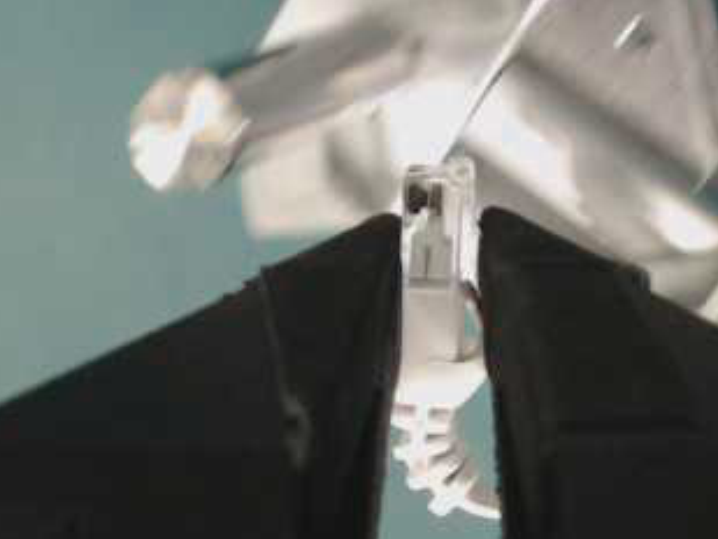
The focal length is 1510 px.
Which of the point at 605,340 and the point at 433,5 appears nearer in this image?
the point at 605,340

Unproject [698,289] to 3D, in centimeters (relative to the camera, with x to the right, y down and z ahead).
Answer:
(4.2, 0.2, 18.4)

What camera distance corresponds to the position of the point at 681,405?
0.092 m

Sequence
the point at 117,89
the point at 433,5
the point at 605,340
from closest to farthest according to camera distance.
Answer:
the point at 605,340, the point at 433,5, the point at 117,89

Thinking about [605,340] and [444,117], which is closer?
[605,340]

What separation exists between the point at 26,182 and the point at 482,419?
0.292 ft

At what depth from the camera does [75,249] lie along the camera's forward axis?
26.4 centimetres

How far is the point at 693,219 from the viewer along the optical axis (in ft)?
0.611

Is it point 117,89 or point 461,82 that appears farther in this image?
point 117,89

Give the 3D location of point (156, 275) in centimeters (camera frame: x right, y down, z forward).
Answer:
(-3.4, 0.1, 25.8)

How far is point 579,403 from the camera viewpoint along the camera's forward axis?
0.093 metres

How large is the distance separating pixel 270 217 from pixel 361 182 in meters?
0.014

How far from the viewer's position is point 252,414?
0.298 feet

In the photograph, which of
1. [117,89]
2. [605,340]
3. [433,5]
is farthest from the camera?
[117,89]

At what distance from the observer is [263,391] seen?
94 millimetres

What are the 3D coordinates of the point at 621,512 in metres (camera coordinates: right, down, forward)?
(0.014, 0.013, 0.080)

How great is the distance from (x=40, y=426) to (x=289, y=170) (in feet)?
0.365

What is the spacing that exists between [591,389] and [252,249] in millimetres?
158

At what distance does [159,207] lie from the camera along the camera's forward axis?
0.255 meters

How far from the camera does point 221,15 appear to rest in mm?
241

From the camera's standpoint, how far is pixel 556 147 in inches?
7.55

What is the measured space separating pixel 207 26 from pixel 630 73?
81 mm

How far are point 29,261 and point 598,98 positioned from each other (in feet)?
0.389
